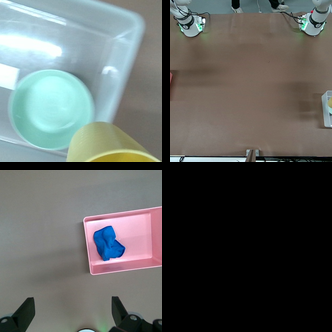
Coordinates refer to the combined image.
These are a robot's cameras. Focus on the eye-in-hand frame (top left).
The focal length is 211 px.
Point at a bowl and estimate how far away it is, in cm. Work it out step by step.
Location: (49, 108)
Edges: (21, 137), (77, 78)
Size in the image = sqrt((77 - 21)^2 + (137 - 78)^2) = 81 px
True size ≈ 13.0 cm
Depth = focal length * true size / size in the image = 211 * 13.0 / 81 = 33.9 cm
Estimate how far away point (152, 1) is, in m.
0.310
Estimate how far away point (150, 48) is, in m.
0.324
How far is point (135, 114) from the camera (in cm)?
34.5
